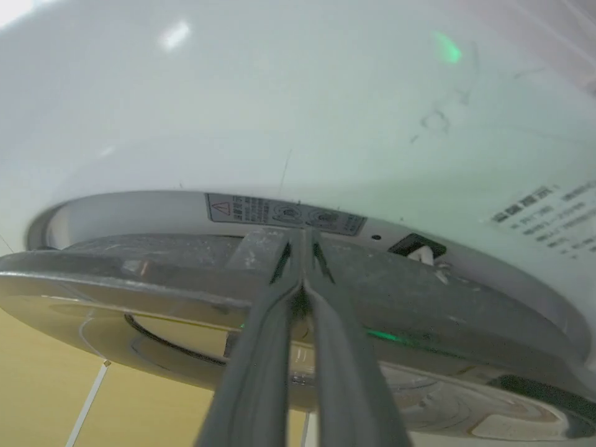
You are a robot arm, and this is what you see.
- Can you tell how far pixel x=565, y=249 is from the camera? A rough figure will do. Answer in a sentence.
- From where the picture was taken, pixel x=565, y=249 is about 5 inches away.
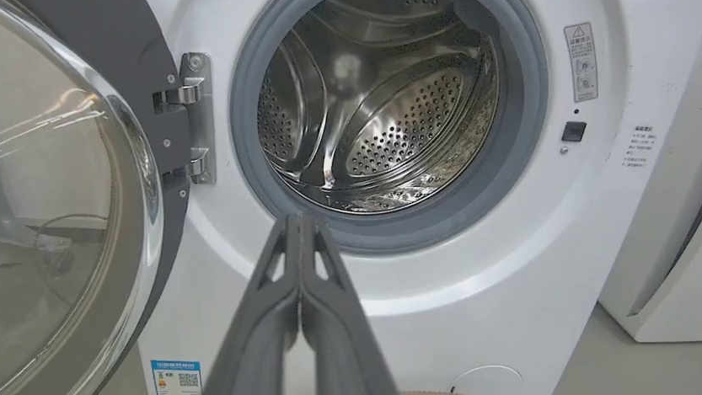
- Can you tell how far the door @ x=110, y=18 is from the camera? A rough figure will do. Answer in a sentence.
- From where the picture was taken, the door @ x=110, y=18 is about 11 inches away.
